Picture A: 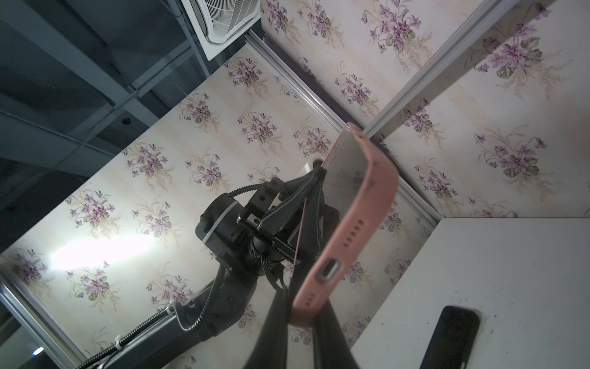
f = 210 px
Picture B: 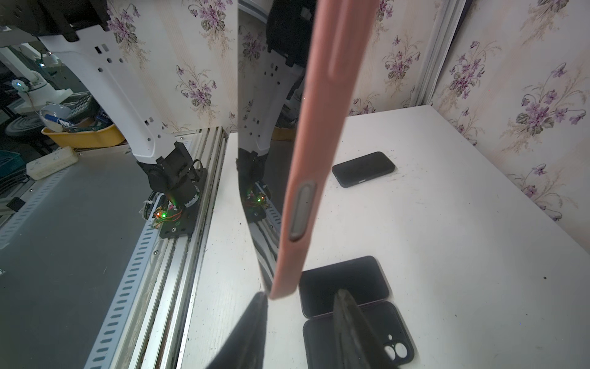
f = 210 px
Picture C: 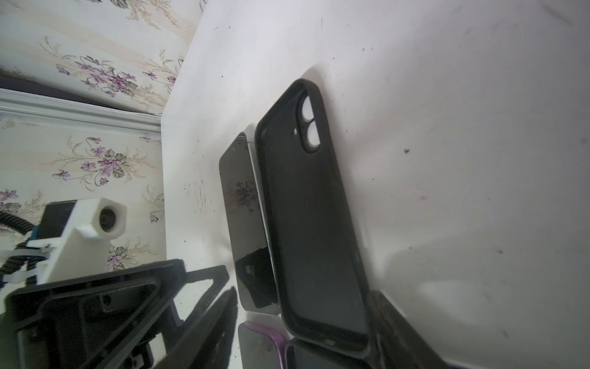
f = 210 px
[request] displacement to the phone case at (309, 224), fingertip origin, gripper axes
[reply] 0.9 cm right, then 0.4 cm up, then 4.8 cm forward
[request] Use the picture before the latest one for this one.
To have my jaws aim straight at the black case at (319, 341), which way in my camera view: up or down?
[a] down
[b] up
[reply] [a]
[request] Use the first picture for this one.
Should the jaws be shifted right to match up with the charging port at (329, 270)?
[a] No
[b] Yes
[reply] [b]
